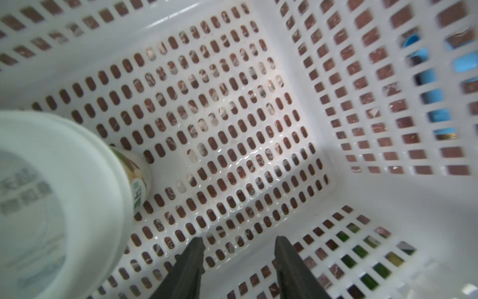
> In the end effector's frame, what displacement reaches the white basket @ (98, 34)? No need to be exact.
left by 96 mm, then up by 102 mm, then forward by 73 mm
